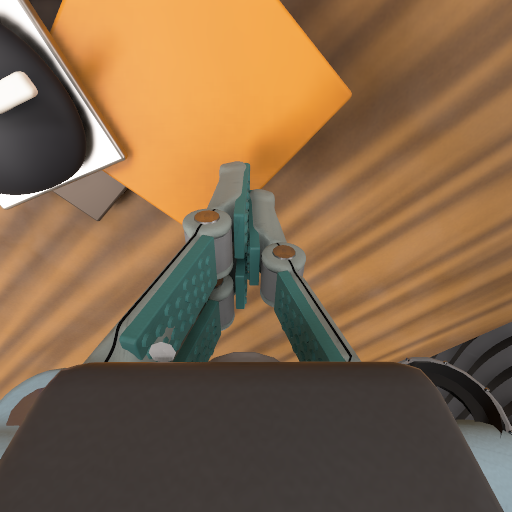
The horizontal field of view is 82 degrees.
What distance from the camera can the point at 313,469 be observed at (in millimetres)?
18

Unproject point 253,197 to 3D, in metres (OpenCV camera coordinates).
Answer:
(-0.001, -0.026, 0.130)

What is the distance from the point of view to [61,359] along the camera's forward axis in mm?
358

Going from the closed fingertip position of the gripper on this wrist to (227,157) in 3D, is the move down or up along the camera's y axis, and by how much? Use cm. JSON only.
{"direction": "up", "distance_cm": 3.5}

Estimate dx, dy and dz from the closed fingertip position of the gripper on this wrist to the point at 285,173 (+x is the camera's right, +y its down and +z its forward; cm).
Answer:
(2.6, -4.7, 9.0)

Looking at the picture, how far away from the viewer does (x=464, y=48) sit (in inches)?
6.96

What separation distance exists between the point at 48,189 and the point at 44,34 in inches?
2.69

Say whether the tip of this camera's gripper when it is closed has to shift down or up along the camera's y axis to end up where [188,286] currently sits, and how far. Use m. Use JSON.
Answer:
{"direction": "down", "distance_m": 0.022}

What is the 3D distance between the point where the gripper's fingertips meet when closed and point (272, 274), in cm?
4.3

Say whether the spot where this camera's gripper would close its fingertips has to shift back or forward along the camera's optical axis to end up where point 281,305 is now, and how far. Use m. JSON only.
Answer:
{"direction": "back", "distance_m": 0.041}

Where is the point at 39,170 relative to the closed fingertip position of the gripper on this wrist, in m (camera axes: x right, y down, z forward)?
(-0.090, -0.022, -0.005)

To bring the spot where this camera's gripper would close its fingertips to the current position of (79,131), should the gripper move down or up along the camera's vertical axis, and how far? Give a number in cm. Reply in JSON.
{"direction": "up", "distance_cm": 3.9}

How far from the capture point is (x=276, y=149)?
147 mm

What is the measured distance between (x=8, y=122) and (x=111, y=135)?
37 millimetres

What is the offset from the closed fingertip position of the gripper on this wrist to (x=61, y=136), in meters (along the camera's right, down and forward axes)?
(-0.078, -0.035, -0.009)

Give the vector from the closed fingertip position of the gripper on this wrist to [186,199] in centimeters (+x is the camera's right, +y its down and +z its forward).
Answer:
(-3.5, -1.6, 3.0)

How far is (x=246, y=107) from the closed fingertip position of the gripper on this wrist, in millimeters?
54

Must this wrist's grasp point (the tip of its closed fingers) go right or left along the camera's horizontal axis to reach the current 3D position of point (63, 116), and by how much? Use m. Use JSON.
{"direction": "left", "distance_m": 0.075}

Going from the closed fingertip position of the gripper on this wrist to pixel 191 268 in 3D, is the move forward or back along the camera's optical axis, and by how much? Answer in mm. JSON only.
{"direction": "back", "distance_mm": 60}

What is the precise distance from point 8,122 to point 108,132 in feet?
0.117
